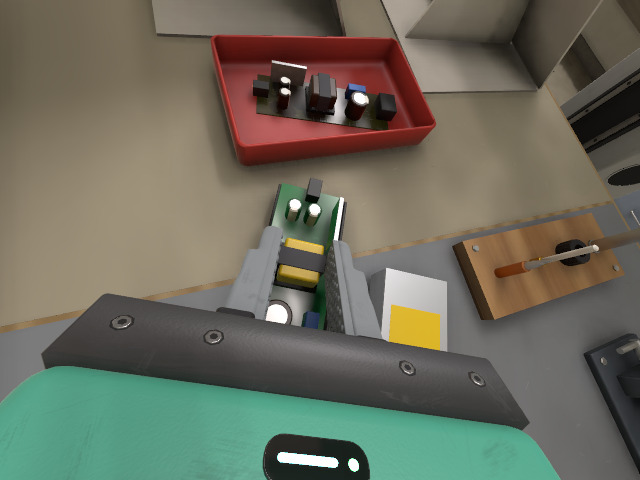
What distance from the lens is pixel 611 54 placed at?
6.183 feet

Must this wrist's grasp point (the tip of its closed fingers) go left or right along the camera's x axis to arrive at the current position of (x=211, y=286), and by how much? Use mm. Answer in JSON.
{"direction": "left", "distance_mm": 70}

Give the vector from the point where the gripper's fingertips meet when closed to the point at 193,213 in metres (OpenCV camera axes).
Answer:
(-0.089, -0.025, 0.051)

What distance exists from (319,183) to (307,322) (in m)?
0.09

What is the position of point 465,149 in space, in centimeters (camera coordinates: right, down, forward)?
(16.2, -10.1, 31.0)

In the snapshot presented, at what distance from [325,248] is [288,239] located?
0.112 ft

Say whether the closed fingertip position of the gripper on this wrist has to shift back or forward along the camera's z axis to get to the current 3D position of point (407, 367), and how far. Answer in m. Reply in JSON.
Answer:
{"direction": "back", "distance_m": 0.091}

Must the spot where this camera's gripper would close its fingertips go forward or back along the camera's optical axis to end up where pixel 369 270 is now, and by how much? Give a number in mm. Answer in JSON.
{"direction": "forward", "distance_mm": 71}

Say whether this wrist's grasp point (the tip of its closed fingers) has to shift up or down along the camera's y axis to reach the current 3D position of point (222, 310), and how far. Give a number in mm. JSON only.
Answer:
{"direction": "down", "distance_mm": 17}

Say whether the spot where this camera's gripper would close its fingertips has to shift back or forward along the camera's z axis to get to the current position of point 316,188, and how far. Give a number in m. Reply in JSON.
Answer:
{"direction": "forward", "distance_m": 0.029}

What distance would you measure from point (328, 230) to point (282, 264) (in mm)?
50

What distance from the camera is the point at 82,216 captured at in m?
0.20

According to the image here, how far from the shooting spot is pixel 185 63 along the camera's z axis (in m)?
0.26

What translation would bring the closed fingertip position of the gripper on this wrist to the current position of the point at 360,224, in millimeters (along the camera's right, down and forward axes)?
(45, -19, 83)

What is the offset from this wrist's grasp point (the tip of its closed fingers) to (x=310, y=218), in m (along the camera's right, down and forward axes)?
(0.003, -0.019, 0.017)

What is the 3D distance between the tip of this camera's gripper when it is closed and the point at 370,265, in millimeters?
91

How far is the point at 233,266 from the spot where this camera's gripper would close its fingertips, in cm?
7.4

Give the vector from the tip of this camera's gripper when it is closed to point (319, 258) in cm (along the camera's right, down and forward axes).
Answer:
(0.9, 0.6, -0.1)

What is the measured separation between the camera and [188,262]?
20.3cm

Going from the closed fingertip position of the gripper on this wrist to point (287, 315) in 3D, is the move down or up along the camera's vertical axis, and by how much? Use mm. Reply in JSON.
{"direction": "down", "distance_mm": 36}
